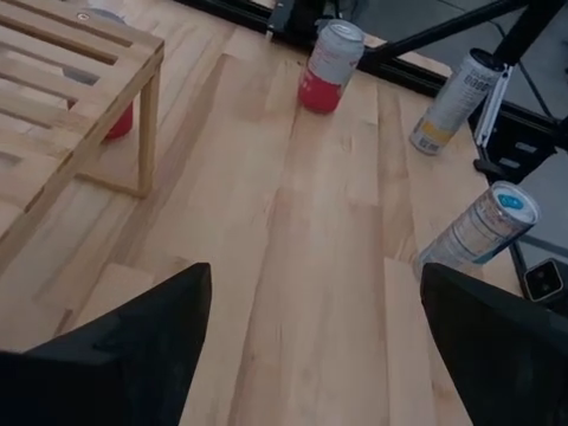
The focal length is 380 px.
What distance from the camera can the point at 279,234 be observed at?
0.425 metres

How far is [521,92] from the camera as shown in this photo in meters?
3.343

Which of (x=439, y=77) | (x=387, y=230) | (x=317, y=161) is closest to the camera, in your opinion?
(x=387, y=230)

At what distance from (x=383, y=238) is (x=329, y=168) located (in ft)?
0.403

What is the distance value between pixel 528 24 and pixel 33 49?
736 mm

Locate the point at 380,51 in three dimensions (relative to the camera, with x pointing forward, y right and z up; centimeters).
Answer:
(72.7, 18.4, 30.7)

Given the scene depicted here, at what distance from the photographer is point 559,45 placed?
463.9cm

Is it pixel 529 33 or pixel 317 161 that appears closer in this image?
pixel 317 161

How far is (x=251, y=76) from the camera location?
2.019ft

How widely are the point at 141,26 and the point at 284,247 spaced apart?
0.450m

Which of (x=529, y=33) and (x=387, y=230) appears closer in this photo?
(x=387, y=230)

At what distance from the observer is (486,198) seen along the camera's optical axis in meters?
0.363

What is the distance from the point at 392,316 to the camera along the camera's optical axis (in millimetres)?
402

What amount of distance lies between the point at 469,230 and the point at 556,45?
5.648m

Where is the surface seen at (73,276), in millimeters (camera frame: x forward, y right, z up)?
(326, -180, -54)

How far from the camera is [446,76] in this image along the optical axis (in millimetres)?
829

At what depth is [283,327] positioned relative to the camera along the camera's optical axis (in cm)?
35.6

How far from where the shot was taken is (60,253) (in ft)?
1.100

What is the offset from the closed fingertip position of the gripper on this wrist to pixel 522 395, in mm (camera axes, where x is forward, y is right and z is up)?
(-41, 32, -13)

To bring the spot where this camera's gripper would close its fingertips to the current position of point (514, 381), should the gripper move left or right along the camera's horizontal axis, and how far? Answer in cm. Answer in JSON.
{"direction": "right", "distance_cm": 3.2}

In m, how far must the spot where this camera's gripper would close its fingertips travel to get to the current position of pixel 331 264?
0.316

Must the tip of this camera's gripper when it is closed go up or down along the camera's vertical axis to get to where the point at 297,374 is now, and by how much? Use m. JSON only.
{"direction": "down", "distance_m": 0.121}

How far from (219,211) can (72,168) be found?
223 mm

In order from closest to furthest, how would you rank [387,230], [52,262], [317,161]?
[52,262] < [387,230] < [317,161]

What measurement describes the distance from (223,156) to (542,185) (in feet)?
9.196

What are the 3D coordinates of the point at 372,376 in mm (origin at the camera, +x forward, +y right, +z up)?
(351, 81, -152)

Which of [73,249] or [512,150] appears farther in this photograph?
[512,150]
